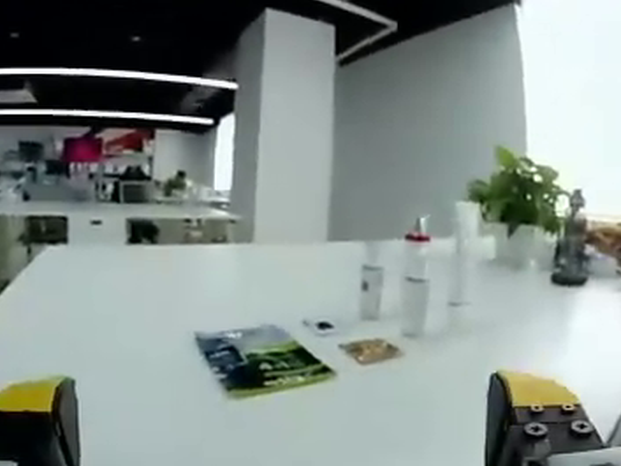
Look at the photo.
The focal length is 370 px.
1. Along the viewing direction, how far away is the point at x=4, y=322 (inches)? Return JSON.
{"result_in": 14.7}
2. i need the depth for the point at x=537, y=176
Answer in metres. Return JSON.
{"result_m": 1.068}
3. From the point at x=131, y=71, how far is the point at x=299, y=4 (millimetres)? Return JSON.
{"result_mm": 2516}
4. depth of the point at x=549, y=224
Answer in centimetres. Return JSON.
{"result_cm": 101.0}
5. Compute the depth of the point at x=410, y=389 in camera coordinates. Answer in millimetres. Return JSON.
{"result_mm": 353}
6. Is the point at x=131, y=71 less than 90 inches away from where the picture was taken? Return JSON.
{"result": false}
